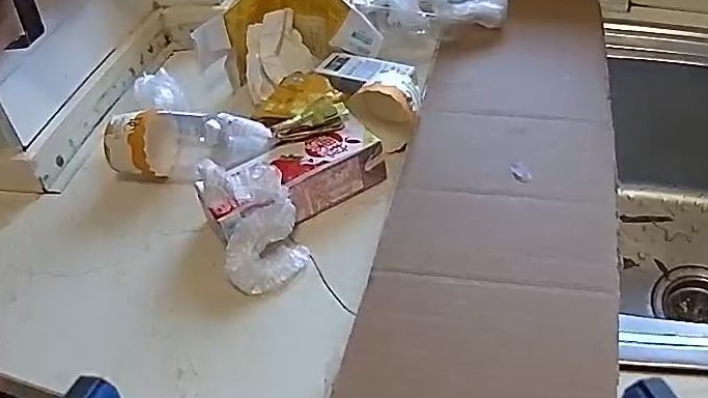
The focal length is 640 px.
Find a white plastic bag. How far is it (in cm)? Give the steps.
Position in the image: (260, 255)
Opposite edges: (237, 170), (276, 287)
Size in pixels = √((276 - 237)² + (287 - 170)²) = 123 px
True size ≈ 8.5 cm
Distance from the camera = focal length × true size / size in pixels = 640 × 8.5 / 123 = 44.2 cm
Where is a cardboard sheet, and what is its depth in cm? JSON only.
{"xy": [490, 306], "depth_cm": 38.8}
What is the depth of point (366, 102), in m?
0.498
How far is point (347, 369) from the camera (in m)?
0.369
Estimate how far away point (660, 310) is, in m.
0.616
